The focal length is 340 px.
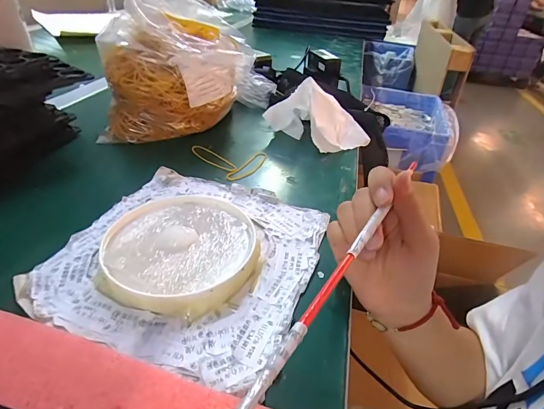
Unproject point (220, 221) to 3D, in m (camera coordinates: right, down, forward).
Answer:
(-0.046, 0.015, 0.310)

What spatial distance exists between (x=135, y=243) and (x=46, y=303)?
0.229 ft

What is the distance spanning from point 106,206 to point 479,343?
0.45 metres

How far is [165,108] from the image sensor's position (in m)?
0.43

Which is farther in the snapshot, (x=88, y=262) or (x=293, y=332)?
(x=88, y=262)

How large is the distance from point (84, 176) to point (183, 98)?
152mm

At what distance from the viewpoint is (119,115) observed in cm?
44.5

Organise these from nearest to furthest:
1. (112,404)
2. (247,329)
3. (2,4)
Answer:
(112,404) → (247,329) → (2,4)

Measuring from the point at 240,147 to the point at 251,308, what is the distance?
0.914 ft

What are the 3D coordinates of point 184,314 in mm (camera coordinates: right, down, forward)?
(-60, 76, 239)

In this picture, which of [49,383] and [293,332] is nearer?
[293,332]

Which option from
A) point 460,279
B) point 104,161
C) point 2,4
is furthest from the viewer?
point 460,279

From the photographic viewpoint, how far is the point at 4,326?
0.717 feet

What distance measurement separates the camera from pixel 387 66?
2.27 metres

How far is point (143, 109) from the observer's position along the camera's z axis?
43.2 centimetres

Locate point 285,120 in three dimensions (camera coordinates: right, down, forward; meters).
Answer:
(0.020, -0.123, 0.493)

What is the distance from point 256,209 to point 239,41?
30.6 cm

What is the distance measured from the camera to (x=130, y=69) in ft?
1.37

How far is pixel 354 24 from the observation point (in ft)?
3.85

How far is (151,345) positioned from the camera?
0.22m

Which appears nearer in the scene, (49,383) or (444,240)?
(49,383)

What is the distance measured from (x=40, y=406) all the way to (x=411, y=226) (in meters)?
0.24

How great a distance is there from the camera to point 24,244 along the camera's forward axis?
15.22 inches
